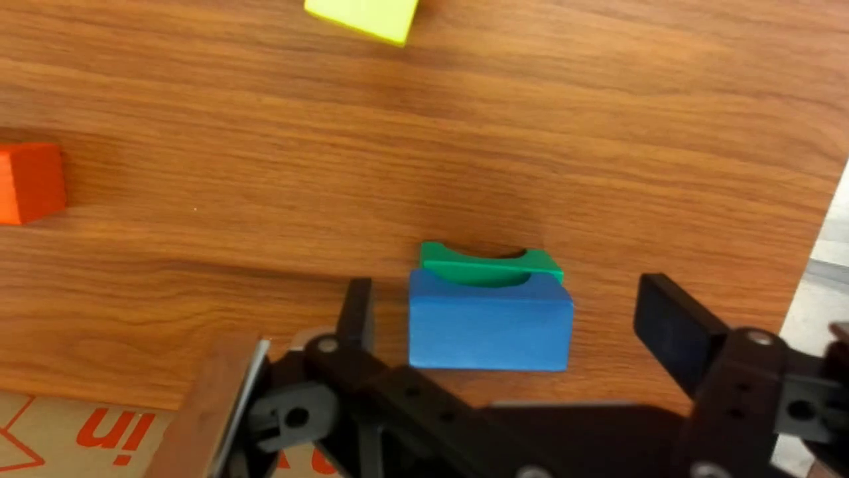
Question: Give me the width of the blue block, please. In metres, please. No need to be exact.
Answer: 0.03 m or so.

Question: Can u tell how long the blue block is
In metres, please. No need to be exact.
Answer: I'd put the blue block at 0.06 m.

